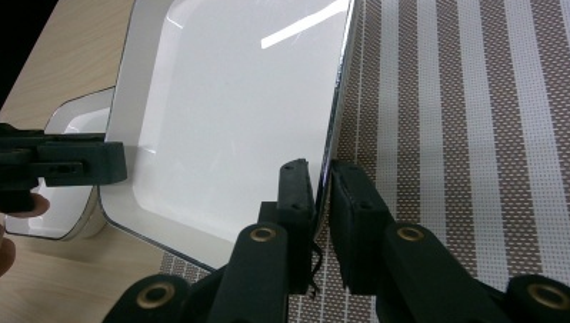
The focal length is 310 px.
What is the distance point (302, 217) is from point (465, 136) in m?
0.12

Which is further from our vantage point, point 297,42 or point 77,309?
point 77,309

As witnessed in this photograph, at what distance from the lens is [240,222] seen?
0.475ft

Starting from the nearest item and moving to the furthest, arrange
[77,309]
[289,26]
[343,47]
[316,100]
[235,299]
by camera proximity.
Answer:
[235,299]
[343,47]
[316,100]
[289,26]
[77,309]

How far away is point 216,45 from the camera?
0.18 m

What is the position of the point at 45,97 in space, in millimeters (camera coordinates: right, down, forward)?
(-360, -96, 471)

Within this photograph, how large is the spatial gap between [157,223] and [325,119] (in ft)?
0.37

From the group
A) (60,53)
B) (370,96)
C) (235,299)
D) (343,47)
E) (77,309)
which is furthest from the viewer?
(60,53)

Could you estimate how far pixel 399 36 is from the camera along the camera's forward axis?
7.77 inches

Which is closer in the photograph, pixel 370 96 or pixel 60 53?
pixel 370 96

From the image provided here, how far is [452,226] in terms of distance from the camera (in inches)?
5.64

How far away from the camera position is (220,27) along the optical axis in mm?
180

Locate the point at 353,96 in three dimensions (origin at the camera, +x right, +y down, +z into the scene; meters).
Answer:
(0.044, -0.042, 0.198)

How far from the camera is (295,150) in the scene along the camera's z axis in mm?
131

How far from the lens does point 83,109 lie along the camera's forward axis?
36.2cm

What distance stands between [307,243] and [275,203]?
0.02 metres

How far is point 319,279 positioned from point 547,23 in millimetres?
177

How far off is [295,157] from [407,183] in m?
0.07

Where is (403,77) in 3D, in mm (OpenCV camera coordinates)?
(71, -50, 185)

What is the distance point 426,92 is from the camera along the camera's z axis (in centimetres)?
17.4

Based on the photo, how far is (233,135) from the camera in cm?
16.2

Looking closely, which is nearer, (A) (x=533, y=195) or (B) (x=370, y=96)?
(A) (x=533, y=195)
